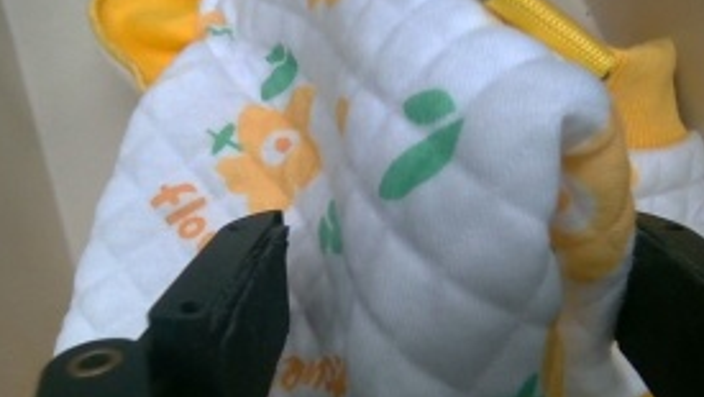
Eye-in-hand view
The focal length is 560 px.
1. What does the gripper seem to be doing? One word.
Grasping
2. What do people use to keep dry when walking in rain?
An umbrella or raincoat
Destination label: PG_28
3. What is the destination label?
PG_28
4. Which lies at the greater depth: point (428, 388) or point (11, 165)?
point (11, 165)
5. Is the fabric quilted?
Yes, it's quilted.
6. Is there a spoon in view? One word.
No
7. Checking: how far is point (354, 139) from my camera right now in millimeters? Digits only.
79
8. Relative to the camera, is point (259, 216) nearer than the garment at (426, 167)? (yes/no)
No.
